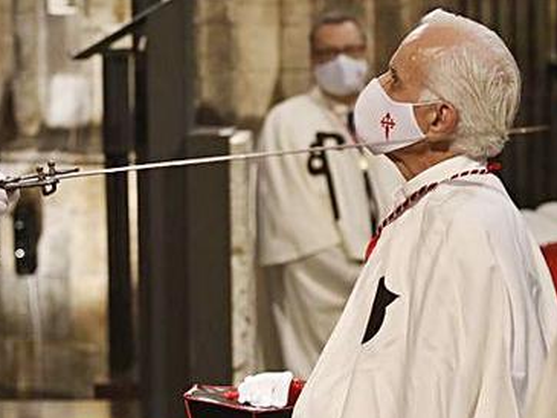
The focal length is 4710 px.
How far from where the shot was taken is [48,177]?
25.8ft

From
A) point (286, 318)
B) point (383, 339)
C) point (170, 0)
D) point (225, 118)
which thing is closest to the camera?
point (383, 339)

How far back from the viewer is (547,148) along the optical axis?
27157mm

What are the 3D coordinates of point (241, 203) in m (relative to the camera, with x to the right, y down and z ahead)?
(-0.13, -0.02, 16.33)

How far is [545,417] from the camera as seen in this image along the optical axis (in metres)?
5.82

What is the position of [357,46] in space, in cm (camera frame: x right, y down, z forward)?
(28, -57, 1662)

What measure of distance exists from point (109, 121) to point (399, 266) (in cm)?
1014

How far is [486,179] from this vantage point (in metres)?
7.96

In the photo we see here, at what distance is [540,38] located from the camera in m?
27.5

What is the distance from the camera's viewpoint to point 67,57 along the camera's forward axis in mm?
20570

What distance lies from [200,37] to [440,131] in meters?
12.2

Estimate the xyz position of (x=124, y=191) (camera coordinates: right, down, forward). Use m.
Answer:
(-0.59, -0.07, 17.92)

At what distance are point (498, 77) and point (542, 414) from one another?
7.21 ft

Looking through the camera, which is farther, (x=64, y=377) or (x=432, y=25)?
(x=64, y=377)

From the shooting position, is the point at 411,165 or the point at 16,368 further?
the point at 16,368

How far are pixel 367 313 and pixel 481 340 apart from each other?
28 centimetres

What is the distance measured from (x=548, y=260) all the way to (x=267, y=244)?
231 cm

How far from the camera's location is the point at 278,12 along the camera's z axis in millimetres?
20351

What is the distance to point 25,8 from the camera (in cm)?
2085

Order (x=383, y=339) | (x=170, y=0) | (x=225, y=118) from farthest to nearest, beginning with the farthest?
(x=225, y=118) → (x=170, y=0) → (x=383, y=339)

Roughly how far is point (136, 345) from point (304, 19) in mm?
1625

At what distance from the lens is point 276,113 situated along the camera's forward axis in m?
16.8

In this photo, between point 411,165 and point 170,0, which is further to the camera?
point 170,0
